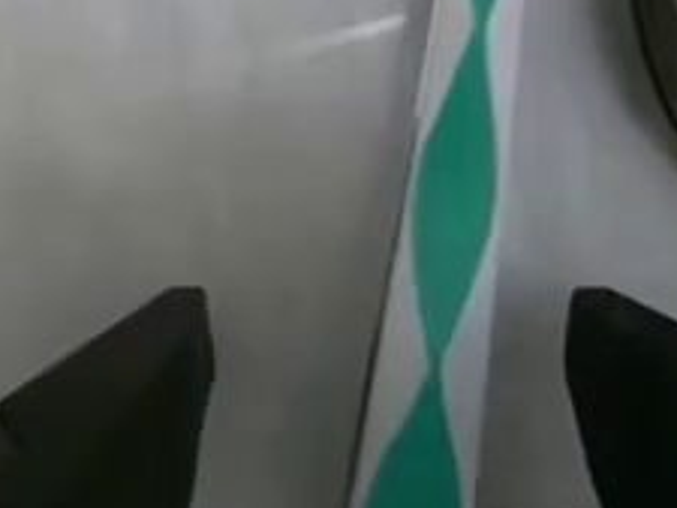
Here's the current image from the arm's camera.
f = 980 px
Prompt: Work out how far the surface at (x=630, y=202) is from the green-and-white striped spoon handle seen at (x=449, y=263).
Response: 0.8 in

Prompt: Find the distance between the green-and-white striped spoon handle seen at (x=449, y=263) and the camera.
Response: 3.8 in

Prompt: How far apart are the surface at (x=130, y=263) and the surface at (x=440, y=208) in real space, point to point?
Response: 1.2 in

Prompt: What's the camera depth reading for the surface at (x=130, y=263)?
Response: 3.9 in

